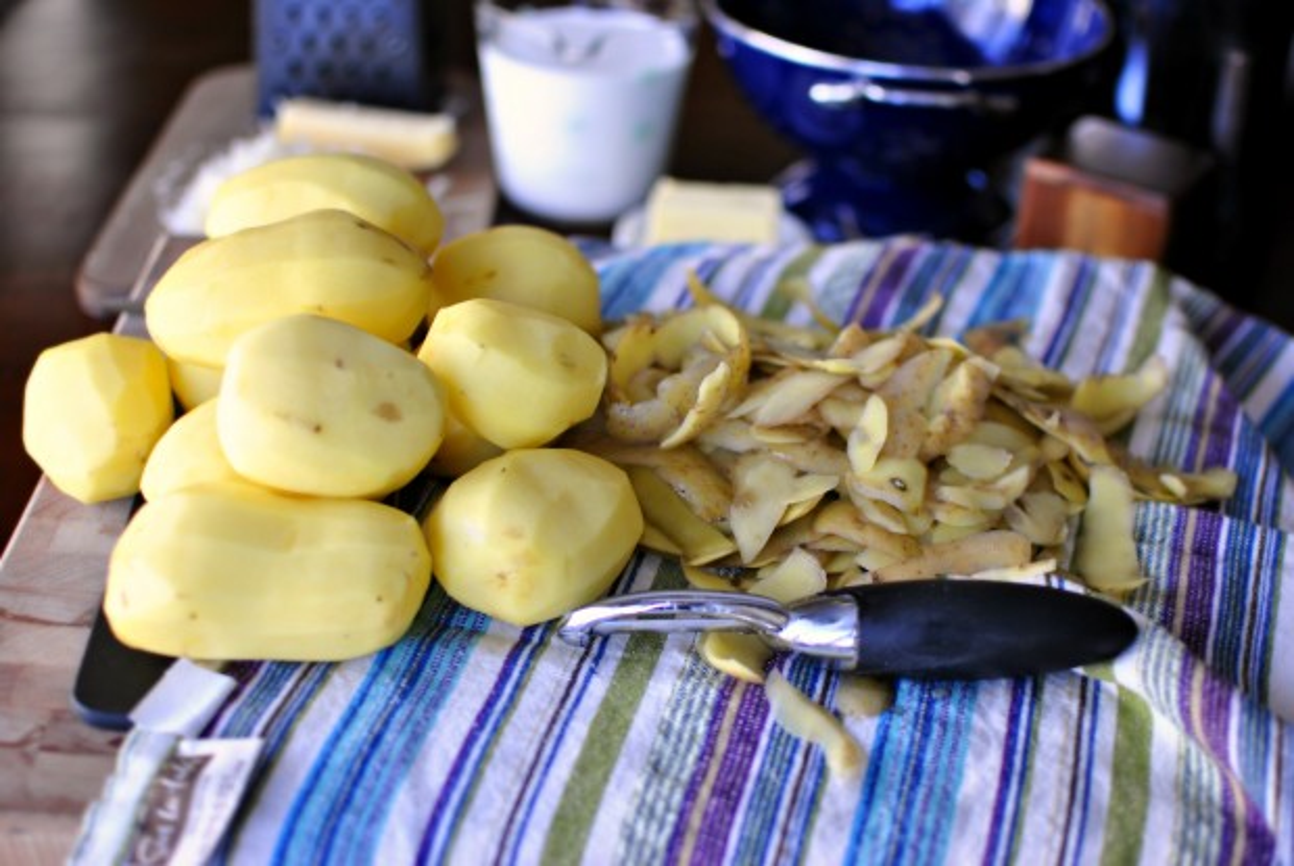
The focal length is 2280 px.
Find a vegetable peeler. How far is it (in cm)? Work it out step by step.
Location: (892, 624)
Opposite edges: (566, 616), (1134, 633)
Size in the image = √((1134 - 566)² + (633 - 616)²) = 568 px
Actual size ≈ 17.8 cm
Depth = focal length × actual size / size in the image = 2280 × 17.8 / 568 = 71.5 cm
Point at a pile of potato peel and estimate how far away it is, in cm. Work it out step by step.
Location: (877, 453)
Opposite edges: (589, 422), (1228, 491)
Size in the image = √((1228 - 589)² + (491 - 422)²) = 643 px
Actual size ≈ 22.3 cm
Depth = focal length × actual size / size in the image = 2280 × 22.3 / 643 = 79.1 cm
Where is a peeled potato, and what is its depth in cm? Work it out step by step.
Location: (264, 574)
Opposite edges: (109, 579), (430, 570)
Size in the image = √((430 - 109)² + (579 - 570)²) = 321 px
Actual size ≈ 9.9 cm
Depth = focal length × actual size / size in the image = 2280 × 9.9 / 321 = 70.3 cm
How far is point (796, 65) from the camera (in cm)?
111.6
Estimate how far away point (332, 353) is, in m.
0.706
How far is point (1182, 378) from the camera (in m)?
0.926
